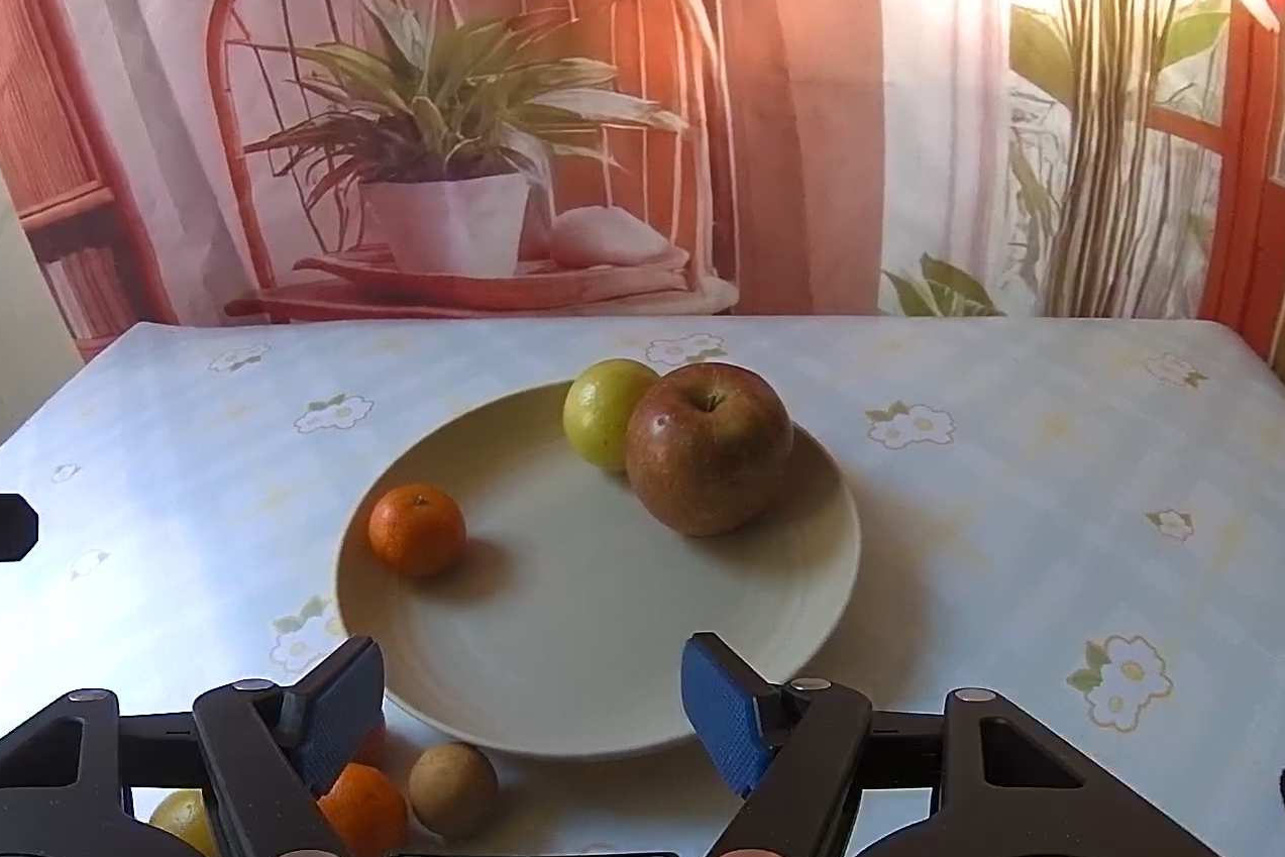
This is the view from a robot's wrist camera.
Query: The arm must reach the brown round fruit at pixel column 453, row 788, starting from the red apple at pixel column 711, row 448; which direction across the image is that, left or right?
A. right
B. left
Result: B. left
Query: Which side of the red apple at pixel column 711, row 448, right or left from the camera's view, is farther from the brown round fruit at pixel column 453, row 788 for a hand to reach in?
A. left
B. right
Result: B. right
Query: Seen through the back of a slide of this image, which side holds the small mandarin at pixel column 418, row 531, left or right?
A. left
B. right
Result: B. right
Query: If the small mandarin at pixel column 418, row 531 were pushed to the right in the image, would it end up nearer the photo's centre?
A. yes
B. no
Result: A. yes
